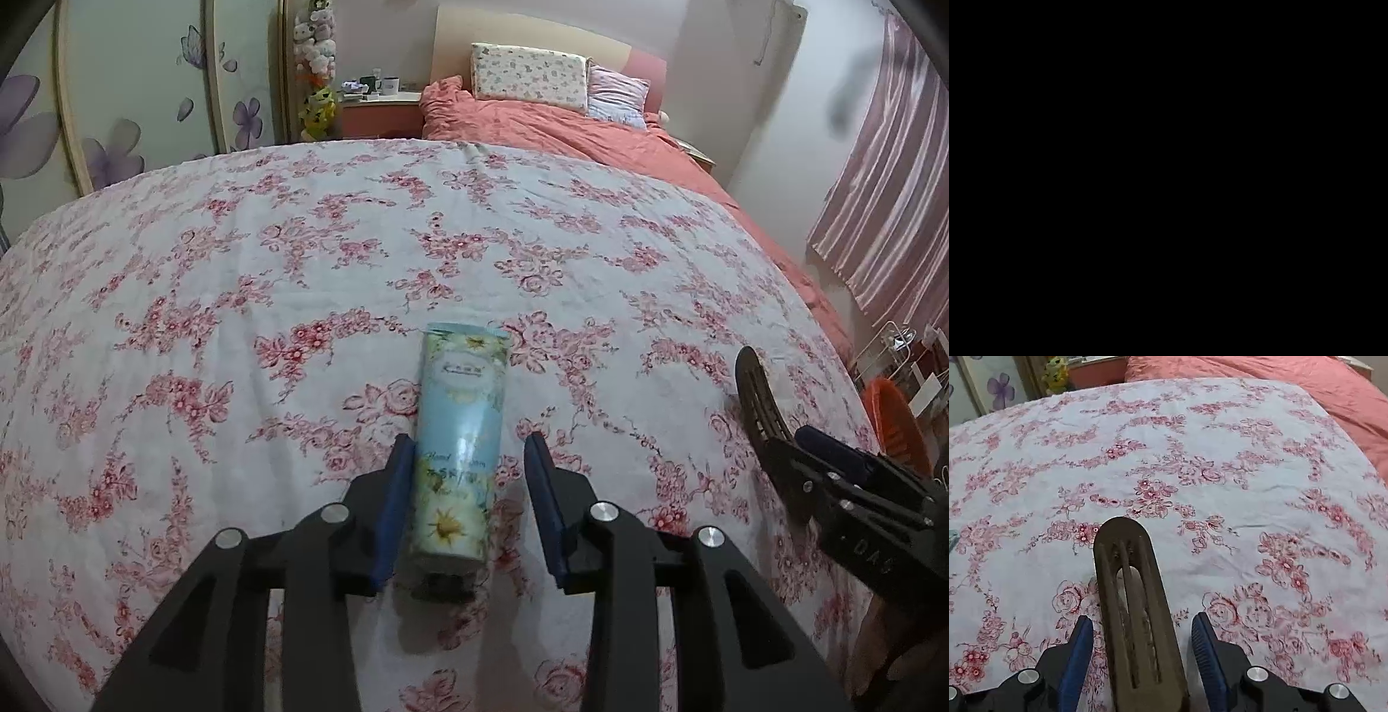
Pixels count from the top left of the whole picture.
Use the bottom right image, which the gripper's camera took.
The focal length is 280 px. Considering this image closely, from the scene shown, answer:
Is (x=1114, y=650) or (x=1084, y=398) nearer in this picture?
(x=1114, y=650)

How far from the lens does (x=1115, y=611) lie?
121mm

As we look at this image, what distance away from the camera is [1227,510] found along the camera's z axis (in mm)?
177

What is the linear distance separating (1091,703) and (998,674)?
5.3cm

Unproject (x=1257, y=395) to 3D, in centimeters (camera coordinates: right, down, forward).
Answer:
(11.1, -17.0, 30.7)

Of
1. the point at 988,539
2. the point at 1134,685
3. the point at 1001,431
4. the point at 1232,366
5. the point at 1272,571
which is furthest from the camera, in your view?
the point at 1232,366

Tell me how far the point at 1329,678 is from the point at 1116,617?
0.105 meters

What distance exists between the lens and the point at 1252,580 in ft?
0.470

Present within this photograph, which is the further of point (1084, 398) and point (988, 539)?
point (1084, 398)

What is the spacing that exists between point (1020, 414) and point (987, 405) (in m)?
1.445

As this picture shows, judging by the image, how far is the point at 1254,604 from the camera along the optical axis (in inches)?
5.27

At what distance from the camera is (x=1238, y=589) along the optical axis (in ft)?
0.459

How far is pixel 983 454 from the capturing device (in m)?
0.268

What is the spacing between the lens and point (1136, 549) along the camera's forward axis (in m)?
0.138

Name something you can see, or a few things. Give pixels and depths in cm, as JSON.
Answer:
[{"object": "brown slotted tray", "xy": [1140, 634], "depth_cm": 11.2}]

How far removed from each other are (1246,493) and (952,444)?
0.405 metres

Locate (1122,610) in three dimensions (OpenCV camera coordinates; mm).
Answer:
(-21, 35, 125)

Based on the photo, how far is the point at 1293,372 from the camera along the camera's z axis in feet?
3.866
